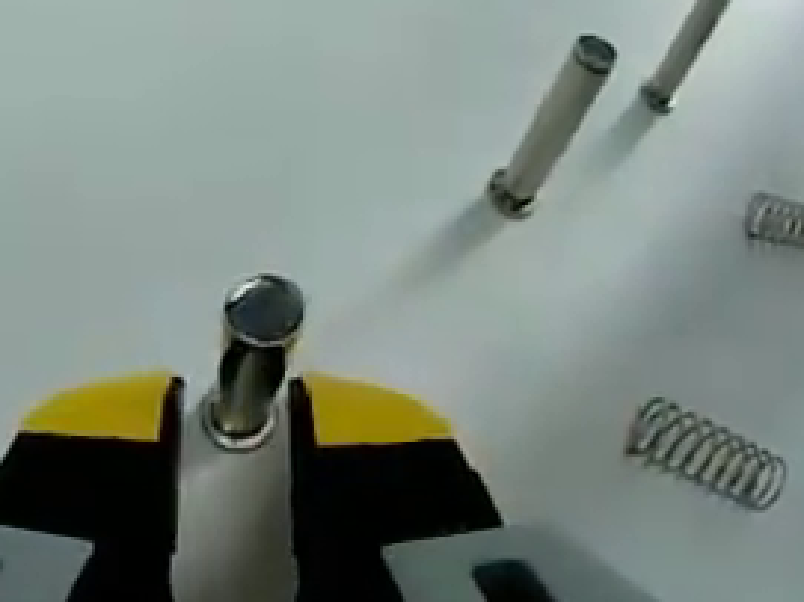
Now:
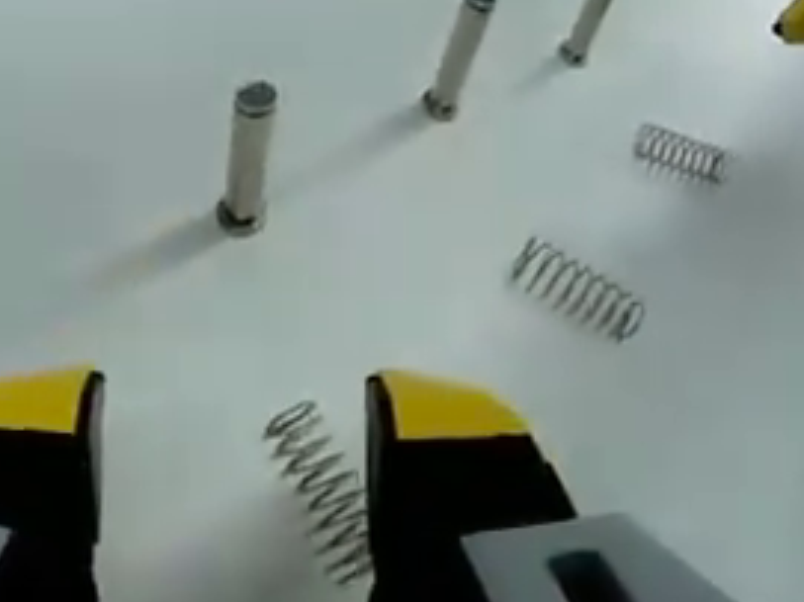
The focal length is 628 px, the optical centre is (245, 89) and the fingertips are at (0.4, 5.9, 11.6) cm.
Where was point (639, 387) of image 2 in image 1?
[768, 558]
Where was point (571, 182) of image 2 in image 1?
[678, 285]
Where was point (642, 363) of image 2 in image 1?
[778, 534]
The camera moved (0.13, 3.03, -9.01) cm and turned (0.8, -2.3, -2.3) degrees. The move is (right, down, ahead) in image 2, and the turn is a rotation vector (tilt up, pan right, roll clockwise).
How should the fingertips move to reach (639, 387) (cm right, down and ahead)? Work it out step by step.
Match in image 1: (768, 558)
Lens distortion: too large to triangulate
Depth ≈ 16.7 cm
Right of the camera ≈ 13.6 cm
Down from the camera ≈ 10.3 cm
Offset = (right, down, depth) - fingertips = (13.6, 10.3, 16.7) - (0.4, 5.9, 11.6) = (13.2, 4.4, 5.1) cm
Is that point where the fingertips would close? no
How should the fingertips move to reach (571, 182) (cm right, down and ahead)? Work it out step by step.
Match in image 1: (678, 285)
Lens distortion: too large to triangulate
Depth ≈ 23.4 cm
Right of the camera ≈ 13.6 cm
Down from the camera ≈ 3.9 cm
Offset = (right, down, depth) - fingertips = (13.6, 3.9, 23.4) - (0.4, 5.9, 11.6) = (13.2, -2.0, 11.8) cm
Is that point where the fingertips would close? no
